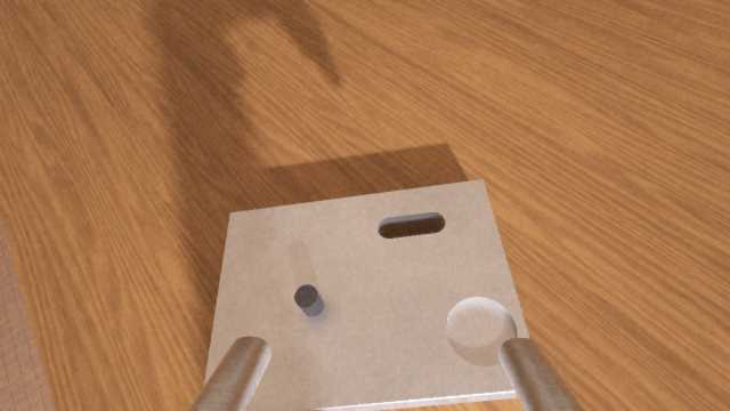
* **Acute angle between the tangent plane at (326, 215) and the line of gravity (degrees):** 90
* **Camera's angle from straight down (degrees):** 34
